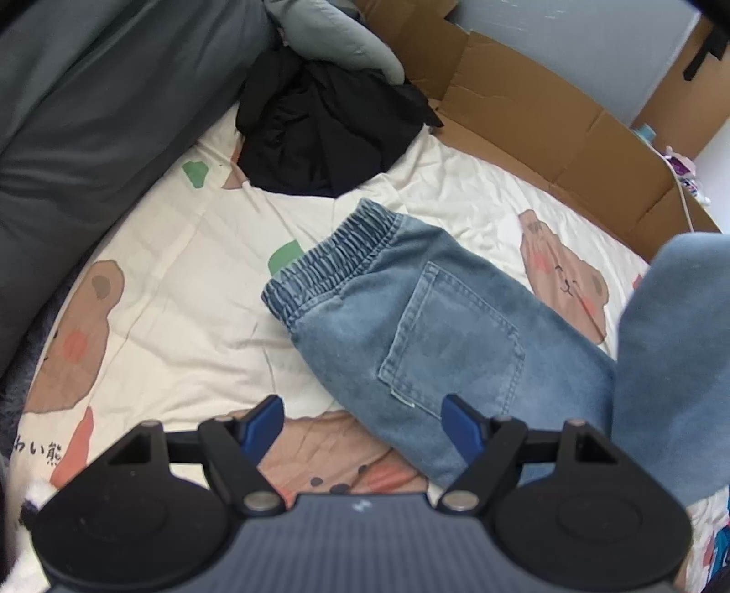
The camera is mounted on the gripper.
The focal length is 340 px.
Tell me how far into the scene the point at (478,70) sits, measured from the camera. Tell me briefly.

Looking through the camera, the point at (478,70) is about 20.0 in away.

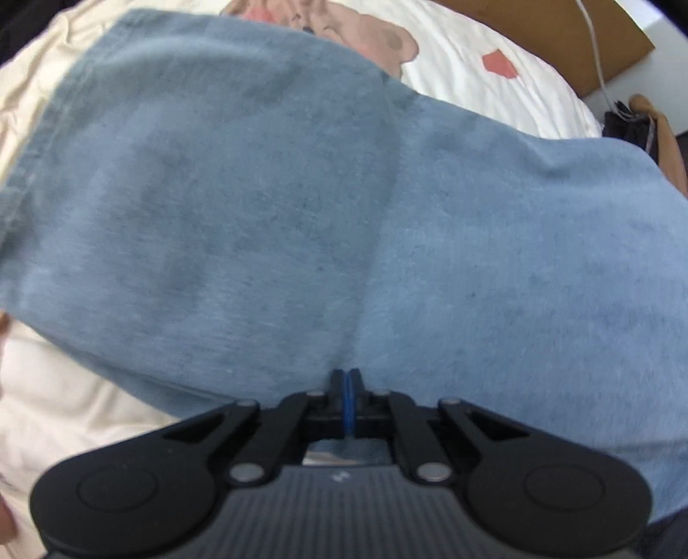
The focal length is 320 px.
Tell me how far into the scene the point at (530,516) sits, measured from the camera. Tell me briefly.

Looking through the camera, the point at (530,516) is about 1.6 in away.

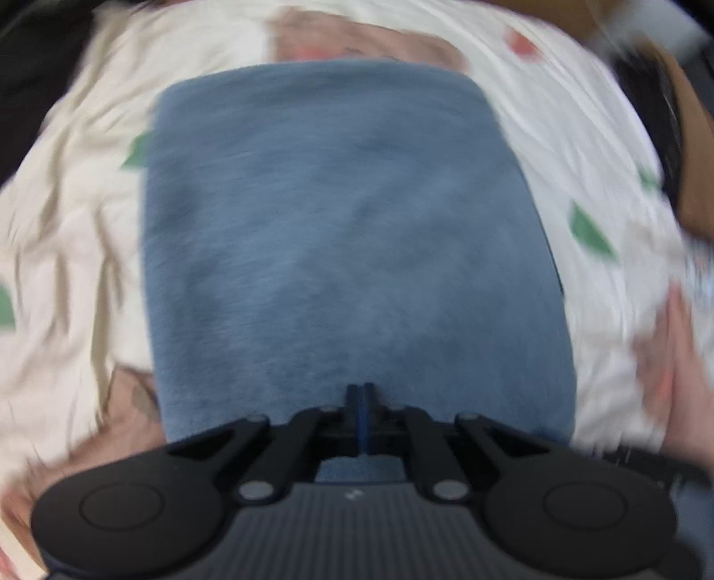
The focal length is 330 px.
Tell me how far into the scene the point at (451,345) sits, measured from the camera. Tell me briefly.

Looking through the camera, the point at (451,345) is about 6.5 in away.

